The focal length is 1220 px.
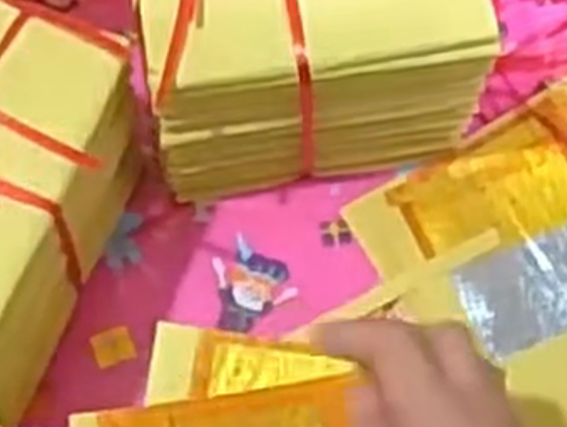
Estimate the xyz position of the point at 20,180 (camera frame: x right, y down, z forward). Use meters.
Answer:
(-0.115, -0.015, 0.537)

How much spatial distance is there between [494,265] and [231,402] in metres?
0.19

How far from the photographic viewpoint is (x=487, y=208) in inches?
26.16

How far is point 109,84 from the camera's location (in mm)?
552

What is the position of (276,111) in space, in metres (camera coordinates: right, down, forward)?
(-0.003, -0.048, 0.578)

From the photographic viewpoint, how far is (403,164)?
0.68m

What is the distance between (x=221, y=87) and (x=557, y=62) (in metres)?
0.23

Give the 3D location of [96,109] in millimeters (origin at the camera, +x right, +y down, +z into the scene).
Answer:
(-84, -47, 548)

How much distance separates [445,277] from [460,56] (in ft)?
0.45

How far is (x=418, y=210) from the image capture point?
667 mm

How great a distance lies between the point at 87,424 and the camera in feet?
1.66

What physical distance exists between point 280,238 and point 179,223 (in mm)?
55

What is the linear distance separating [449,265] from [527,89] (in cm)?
11.8

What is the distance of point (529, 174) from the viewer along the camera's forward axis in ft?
2.22

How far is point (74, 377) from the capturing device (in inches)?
24.90

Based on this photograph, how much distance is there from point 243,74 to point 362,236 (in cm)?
14.9

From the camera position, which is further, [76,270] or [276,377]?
[76,270]

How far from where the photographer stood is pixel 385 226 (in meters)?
0.67

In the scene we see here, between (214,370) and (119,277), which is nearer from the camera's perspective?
(214,370)

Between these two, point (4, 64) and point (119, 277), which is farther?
point (119, 277)

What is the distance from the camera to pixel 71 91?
1.808 feet
